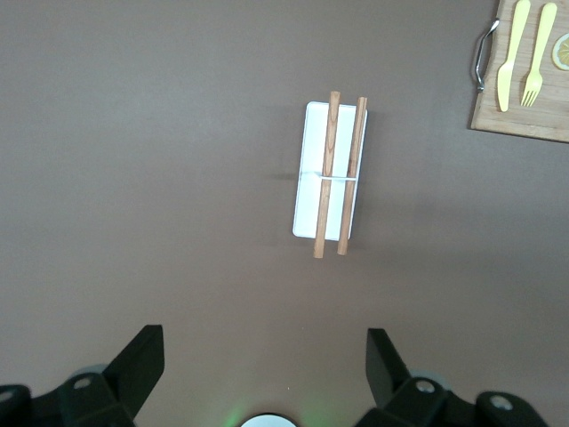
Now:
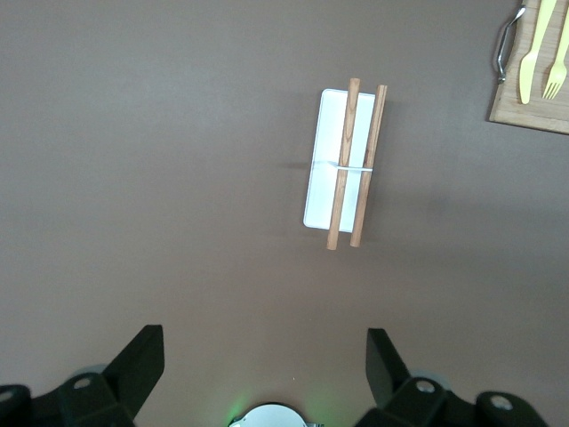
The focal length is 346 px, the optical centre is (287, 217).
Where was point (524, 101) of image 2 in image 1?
[504, 109]
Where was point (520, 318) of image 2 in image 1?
[511, 322]
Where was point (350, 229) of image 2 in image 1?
[337, 238]
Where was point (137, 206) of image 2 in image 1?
[129, 220]
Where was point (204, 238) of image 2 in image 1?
[196, 250]
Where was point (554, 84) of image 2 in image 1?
[531, 91]
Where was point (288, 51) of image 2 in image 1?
[273, 66]
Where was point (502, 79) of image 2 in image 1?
[481, 88]
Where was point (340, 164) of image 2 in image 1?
[323, 174]
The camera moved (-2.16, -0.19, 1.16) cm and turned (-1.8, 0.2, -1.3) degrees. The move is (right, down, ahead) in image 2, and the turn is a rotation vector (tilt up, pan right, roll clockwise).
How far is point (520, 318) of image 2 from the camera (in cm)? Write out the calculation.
Match in image 1: (511, 322)
Lens distortion: small
Corrected for the turn = (511, 322) rotated by (1.8, -0.2, 1.3) degrees = (505, 315)
Disparity in x = 505 - 520 = -15 px
Pixels from centre = 505 - 287 = 218 px
Depth = (focal length · move right - pixels from centre · move ahead) / disparity = (346 · (-2.16) - 218 · 1.16) / (-15) = (-747.36 - 252.88) / (-15) = -1000.24 / (-15) = 66.7 cm
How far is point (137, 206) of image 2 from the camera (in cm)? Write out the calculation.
Match in image 1: (129, 220)
Lens distortion: small
Corrected for the turn = (129, 220) rotated by (1.8, -0.2, 1.3) degrees = (128, 206)
Disparity in x = 128 - 137 = -9 px, too small to triangulate
Depth by eye ≈ 62.9 cm
